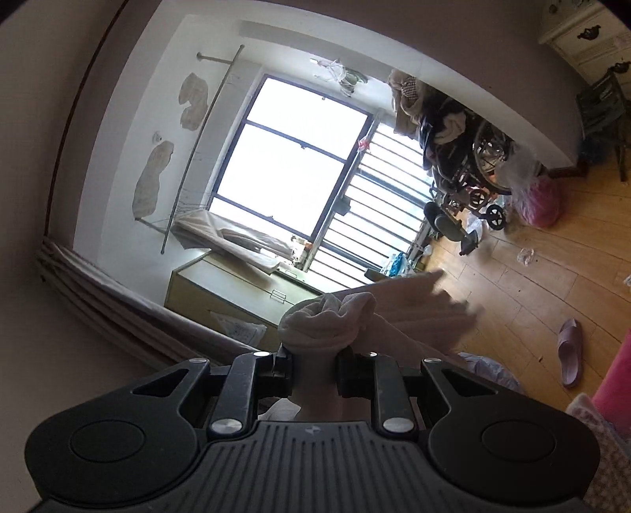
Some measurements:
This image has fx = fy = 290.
Does the gap between the lens and the spot at (179, 140) exceed 1 meter? Answer: Yes
What is the depth value of the spot at (197, 203), in metres? A rough figure will do. Answer: 2.4 meters
Give me the depth of the spot at (187, 168). Give it in metres. A rough figure will do. Answer: 2.2 meters
